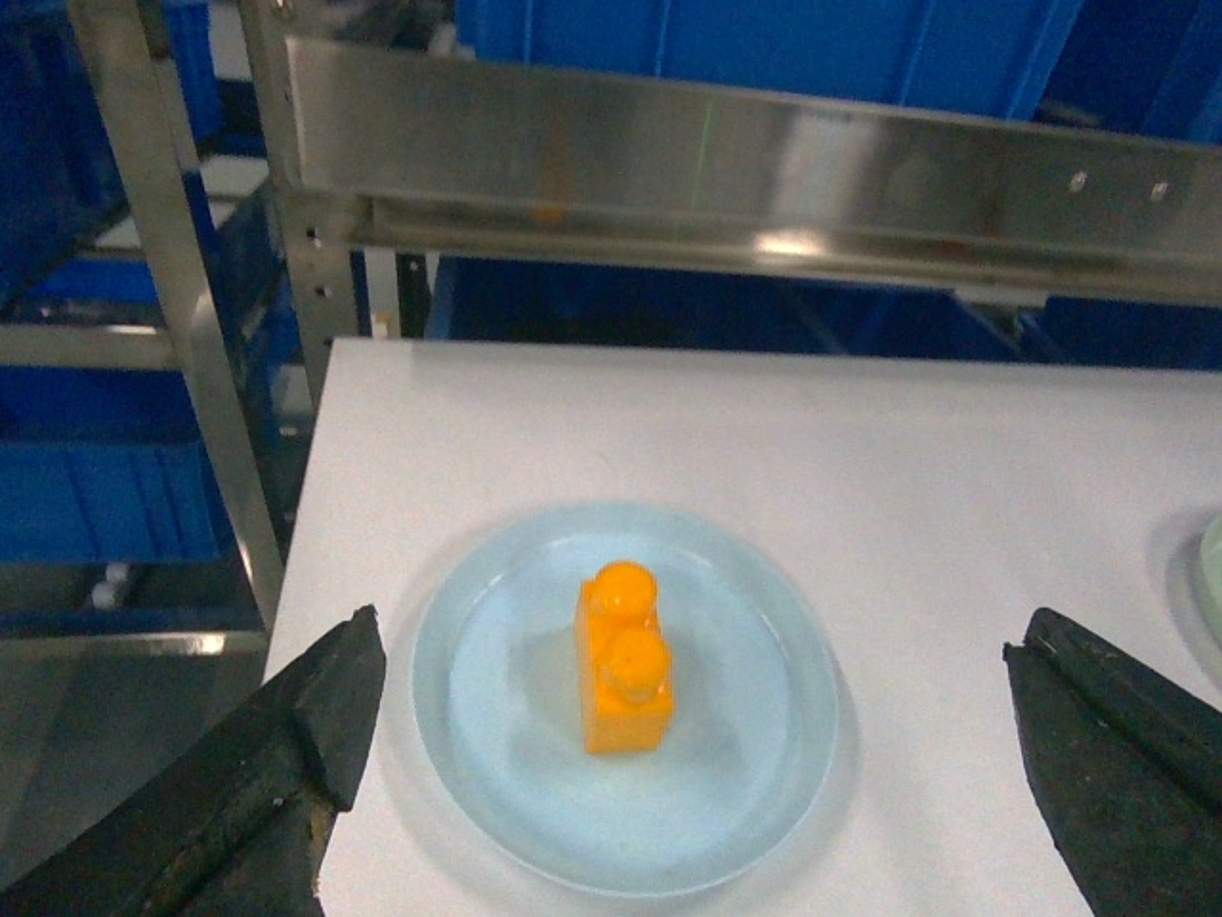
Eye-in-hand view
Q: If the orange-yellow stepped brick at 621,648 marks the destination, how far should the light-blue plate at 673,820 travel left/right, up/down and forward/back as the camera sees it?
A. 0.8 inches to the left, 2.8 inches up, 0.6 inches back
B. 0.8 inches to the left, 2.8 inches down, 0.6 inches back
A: A
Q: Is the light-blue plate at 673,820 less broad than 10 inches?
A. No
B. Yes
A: B
